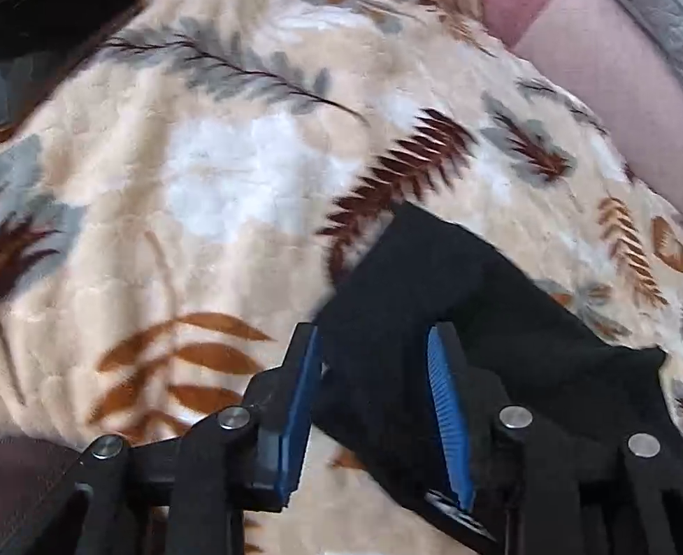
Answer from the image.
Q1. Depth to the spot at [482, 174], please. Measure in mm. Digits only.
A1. 341

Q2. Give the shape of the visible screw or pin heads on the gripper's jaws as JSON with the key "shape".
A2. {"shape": "round"}

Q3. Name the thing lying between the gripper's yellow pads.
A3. Dark cloth; the pads are blue.

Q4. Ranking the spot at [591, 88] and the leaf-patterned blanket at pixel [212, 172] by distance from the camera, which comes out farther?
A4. spot at [591, 88]

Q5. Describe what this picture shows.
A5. A black two-jaw gripper with blue pads is held open over a piece of dark fabric lying on a cream bedspread or blanket printed with leaves in brown, grey and dark red.

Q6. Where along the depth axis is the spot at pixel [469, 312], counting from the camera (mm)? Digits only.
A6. 218

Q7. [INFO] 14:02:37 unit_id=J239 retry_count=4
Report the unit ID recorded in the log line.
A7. The unit ID is J239.

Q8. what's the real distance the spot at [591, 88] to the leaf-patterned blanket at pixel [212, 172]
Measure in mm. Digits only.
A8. 606

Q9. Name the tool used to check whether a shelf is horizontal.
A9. A spirit level

